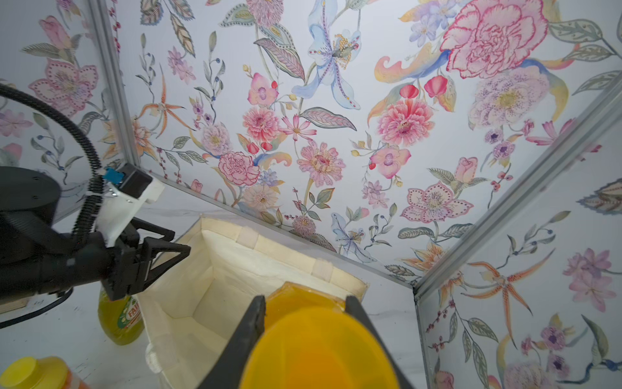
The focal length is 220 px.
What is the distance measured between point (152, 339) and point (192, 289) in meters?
0.230

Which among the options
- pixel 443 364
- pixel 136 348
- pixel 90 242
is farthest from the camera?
pixel 443 364

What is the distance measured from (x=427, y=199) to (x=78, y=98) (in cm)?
106.0

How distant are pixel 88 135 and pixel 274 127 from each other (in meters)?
0.602

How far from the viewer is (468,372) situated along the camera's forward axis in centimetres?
52.7

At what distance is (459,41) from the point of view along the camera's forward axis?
1.486ft

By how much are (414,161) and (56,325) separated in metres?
0.908

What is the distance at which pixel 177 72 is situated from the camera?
0.645 metres

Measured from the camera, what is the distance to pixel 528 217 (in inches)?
20.56

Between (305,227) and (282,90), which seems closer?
(282,90)

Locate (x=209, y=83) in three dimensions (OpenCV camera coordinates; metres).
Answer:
(-0.275, -0.281, 0.634)

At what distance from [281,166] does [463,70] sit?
519 millimetres

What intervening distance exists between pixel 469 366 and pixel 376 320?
0.227m

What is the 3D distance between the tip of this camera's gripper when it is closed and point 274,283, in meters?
0.351

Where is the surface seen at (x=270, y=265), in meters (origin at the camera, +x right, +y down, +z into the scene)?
(-0.062, 0.139, 0.411)

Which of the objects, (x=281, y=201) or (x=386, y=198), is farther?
(x=281, y=201)

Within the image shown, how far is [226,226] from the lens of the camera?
425 mm

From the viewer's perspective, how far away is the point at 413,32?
1.526 ft

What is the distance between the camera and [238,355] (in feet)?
0.209

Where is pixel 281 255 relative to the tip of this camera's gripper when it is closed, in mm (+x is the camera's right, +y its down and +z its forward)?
(-44, 74, 327)

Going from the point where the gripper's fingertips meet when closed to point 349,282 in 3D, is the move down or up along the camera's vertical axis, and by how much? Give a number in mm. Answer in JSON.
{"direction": "down", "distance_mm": 117}

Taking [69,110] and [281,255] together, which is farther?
[69,110]

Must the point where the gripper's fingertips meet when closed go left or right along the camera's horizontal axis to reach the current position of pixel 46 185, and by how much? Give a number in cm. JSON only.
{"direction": "left", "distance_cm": 23.8}

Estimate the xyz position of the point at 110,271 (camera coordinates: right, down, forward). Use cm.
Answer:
(-23.6, 9.7, 26.6)

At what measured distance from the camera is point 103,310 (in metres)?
0.397

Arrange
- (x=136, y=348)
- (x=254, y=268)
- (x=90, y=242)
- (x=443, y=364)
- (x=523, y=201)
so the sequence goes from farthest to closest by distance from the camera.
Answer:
1. (x=443, y=364)
2. (x=523, y=201)
3. (x=136, y=348)
4. (x=254, y=268)
5. (x=90, y=242)

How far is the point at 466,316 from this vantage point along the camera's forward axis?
59.0cm
